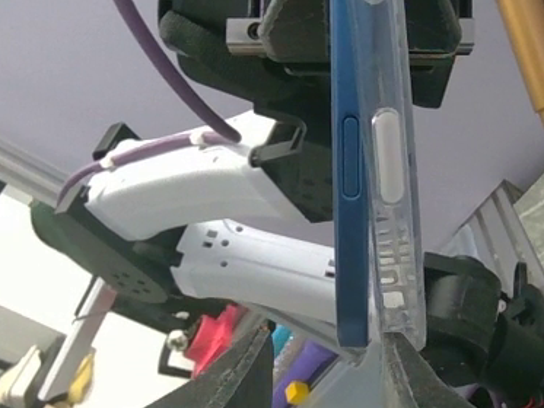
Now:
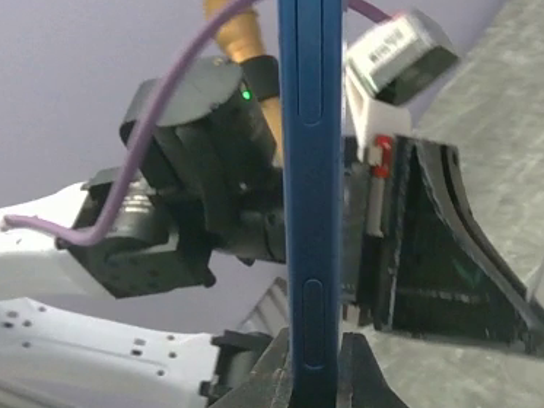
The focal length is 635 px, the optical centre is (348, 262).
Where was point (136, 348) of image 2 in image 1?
[329, 270]
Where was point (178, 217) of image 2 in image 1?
moved
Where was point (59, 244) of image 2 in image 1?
[253, 161]
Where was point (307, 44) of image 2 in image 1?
moved
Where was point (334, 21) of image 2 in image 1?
moved
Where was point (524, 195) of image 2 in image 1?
out of view
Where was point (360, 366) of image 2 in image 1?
on the gripper
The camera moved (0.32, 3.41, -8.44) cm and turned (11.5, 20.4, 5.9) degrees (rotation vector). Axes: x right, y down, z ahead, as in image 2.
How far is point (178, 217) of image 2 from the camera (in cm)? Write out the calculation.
Same point in image 1: it moved, so can't triangulate
Estimated depth ≈ 36.0 cm
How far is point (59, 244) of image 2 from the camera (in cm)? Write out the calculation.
Same point in image 1: (253, 161)
Lens distortion: small
Without the rotation = (253, 161) rotated by (-11.5, -20.4, -5.9) degrees = (-5, 310)
Shift in y = 310 - 244 = 66 px
Pixels from centre = 310 - 262 = 48 px
Depth = (focal length * move down - pixels from centre * move ahead) / shift = (635 * 3.41 - 48 * (-8.44)) / 66 = (2165.35 - (-405.12)) / 66 = 2570.47 / 66 = 38.9 cm
